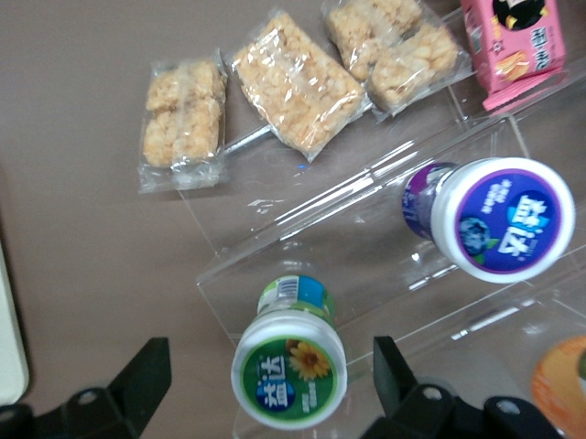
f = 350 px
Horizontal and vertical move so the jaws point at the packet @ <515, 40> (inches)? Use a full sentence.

Aiming the tool tip at the packet @ <515, 40> without moving forward requires 6.2 in to the right and 6.4 in up.

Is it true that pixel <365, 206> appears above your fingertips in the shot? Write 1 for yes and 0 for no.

1.

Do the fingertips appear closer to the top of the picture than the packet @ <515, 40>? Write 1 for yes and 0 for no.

0.

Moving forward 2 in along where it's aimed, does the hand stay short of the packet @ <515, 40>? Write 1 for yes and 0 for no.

1

